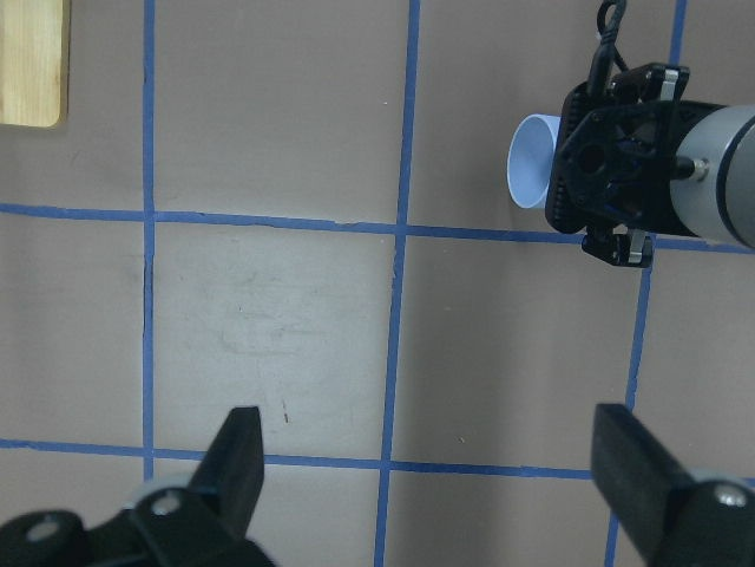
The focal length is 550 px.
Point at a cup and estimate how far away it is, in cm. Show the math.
Pixel: (533, 142)
Edge pixels: (521, 207), (538, 115)
Apparent size = √((538 − 521)² + (207 − 115)²) = 94 px
Real size ≈ 7.4 cm
Distance from the camera = focal length × real size ÷ apparent size = 550 × 7.4 ÷ 94 = 43.3 cm
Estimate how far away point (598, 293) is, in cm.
53.4
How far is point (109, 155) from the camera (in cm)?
52.1
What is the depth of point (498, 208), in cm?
52.7
